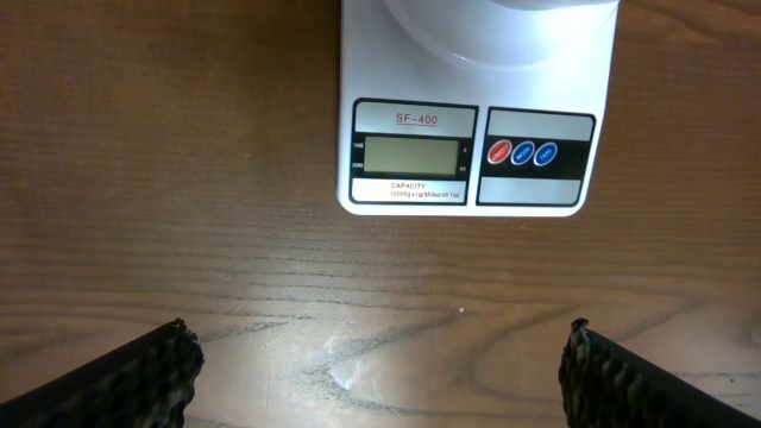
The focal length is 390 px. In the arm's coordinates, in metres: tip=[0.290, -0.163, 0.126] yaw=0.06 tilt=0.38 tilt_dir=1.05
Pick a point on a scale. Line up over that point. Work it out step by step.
Scale: pixel (473, 75)
Where the gripper would land: (331, 239)
Offset right in the picture ≈ 0.074 m
Offset up in the picture ≈ 0.092 m
Picture right, in the arm's axes = (cos(yaw), sin(yaw)) = (cos(0.06), sin(0.06)) = (0.998, 0.060)
Picture up, in the arm's axes = (-sin(yaw), cos(yaw)) = (-0.060, 0.998)
Move = offset right * picture right + offset up * picture up = 0.074 * (0.998, 0.060) + 0.092 * (-0.060, 0.998) = (0.068, 0.096) m
New position = tip + move = (0.290, -0.163) + (0.068, 0.096) = (0.358, -0.067) m
Distance to move = sqrt(0.068^2 + 0.096^2) = 0.118 m
Lined up already (within 0.02 m)? 0.118 >= 0.02, so no
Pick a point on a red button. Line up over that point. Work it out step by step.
Red button: pixel (501, 150)
Where the gripper would land: (331, 239)
Offset right in the picture ≈ 0.094 m
Offset up in the picture ≈ 0.052 m
Picture right, in the arm's axes = (cos(yaw), sin(yaw)) = (cos(0.06), sin(0.06)) = (0.998, 0.060)
Picture up, in the arm's axes = (-sin(yaw), cos(yaw)) = (-0.060, 0.998)
Move = offset right * picture right + offset up * picture up = 0.094 * (0.998, 0.060) + 0.052 * (-0.060, 0.998) = (0.091, 0.058) m
New position = tip + move = (0.290, -0.163) + (0.091, 0.058) = (0.381, -0.105) m
Distance to move = sqrt(0.091^2 + 0.058^2) = 0.108 m
Lined up already (within 0.02 m)? 0.108 >= 0.02, so no
